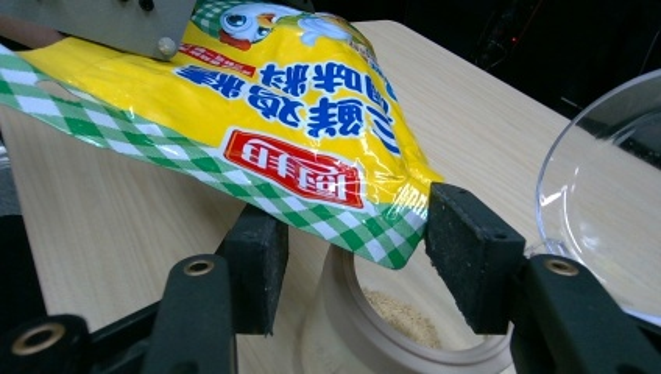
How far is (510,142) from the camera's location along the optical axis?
404 millimetres

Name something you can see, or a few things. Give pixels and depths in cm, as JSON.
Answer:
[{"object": "wooden bowl", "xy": [374, 331], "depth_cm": 11.0}]

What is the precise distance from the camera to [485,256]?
0.238 feet

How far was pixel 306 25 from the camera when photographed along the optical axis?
14.6cm

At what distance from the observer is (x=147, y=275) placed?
205mm

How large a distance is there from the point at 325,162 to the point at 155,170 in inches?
7.96

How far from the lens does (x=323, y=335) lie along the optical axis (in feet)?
0.451

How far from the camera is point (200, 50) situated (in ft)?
0.448

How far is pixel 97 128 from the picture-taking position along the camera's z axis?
97 millimetres

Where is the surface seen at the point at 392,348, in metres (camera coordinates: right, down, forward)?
(0.020, 0.051, 0.107)

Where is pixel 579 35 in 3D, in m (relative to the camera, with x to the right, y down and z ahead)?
(1.162, -0.711, 1.558)

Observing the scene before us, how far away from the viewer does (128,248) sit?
215 mm

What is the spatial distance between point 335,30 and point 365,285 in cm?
15.8

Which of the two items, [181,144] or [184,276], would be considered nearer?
[184,276]

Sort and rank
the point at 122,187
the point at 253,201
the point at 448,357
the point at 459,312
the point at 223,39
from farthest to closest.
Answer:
the point at 122,187, the point at 459,312, the point at 223,39, the point at 448,357, the point at 253,201

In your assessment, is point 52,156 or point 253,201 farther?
point 52,156

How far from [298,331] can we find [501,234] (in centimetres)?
15.5

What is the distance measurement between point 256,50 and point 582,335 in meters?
0.138
